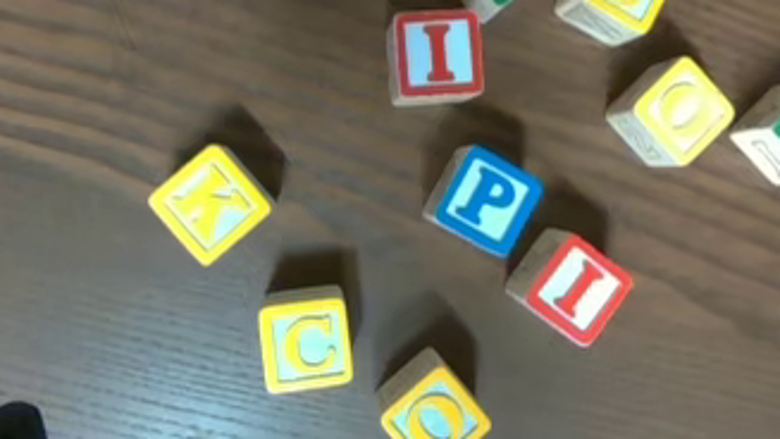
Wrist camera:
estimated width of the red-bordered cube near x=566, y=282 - 3.7 centimetres.
